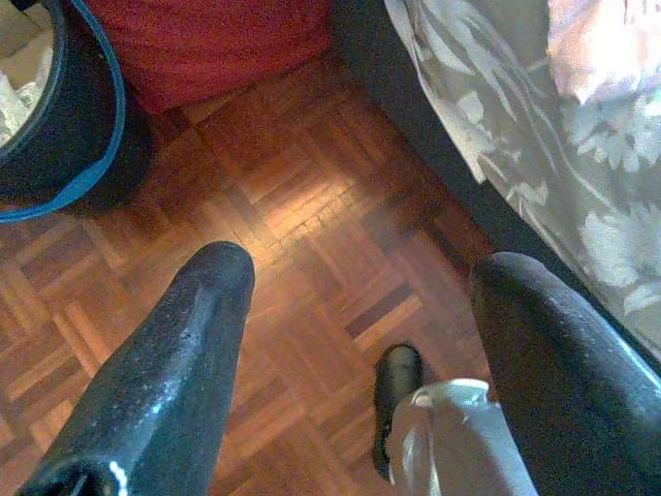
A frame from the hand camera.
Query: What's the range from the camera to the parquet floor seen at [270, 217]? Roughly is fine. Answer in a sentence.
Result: The parquet floor seen at [270, 217] sits 694 millimetres from the camera.
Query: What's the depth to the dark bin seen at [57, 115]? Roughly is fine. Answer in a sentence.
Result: The range from the camera to the dark bin seen at [57, 115] is 447 millimetres.
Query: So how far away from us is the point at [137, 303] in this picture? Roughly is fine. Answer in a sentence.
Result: In this image, the depth of the point at [137, 303] is roughly 680 millimetres.
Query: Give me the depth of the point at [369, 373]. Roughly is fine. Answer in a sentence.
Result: From the lens, the point at [369, 373] is about 659 millimetres away.
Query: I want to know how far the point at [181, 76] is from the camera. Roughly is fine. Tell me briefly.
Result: The depth at the point at [181, 76] is 633 millimetres.
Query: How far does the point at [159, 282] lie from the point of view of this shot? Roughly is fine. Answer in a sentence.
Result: In camera coordinates, the point at [159, 282] has a depth of 683 millimetres.
